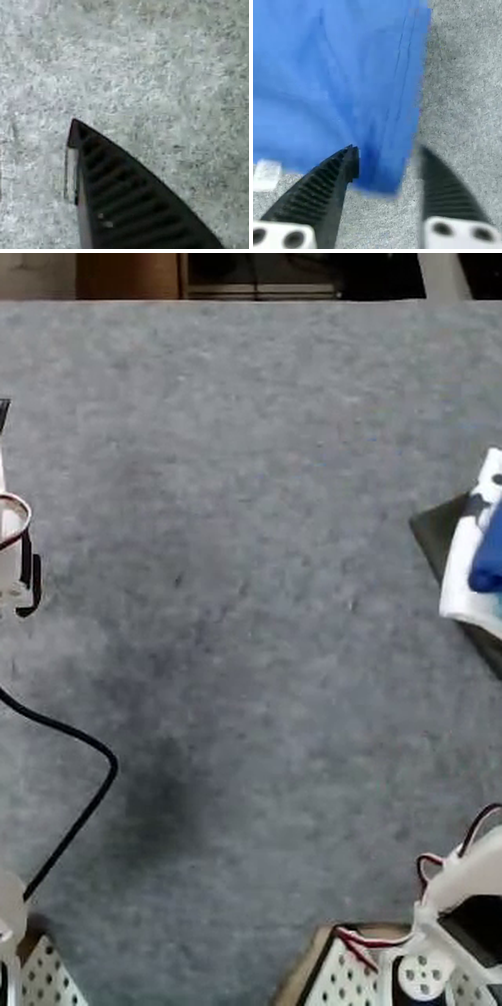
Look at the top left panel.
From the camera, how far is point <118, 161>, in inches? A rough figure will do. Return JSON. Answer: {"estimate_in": 5}
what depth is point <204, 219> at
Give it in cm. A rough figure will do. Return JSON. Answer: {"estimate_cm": 20}
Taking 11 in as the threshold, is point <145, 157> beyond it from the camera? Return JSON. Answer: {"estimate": false}
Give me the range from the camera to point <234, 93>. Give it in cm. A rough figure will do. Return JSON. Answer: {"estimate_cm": 18}
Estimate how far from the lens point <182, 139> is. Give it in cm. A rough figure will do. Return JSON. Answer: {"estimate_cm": 18}
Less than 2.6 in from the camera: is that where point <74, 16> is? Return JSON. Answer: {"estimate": false}
